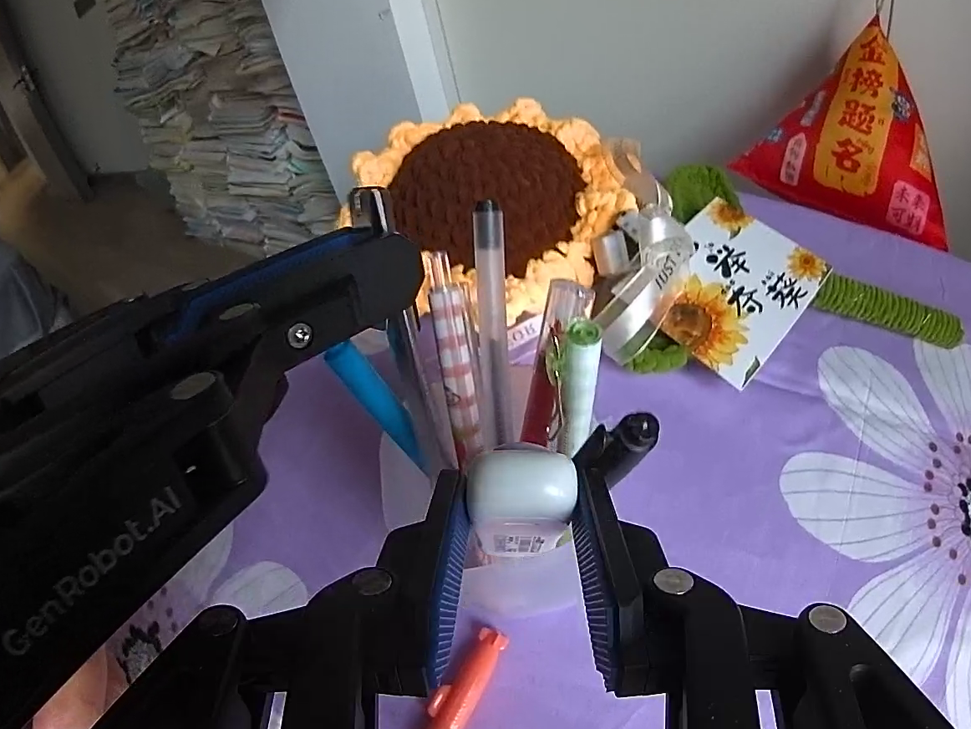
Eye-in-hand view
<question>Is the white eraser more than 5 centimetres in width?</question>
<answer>No</answer>
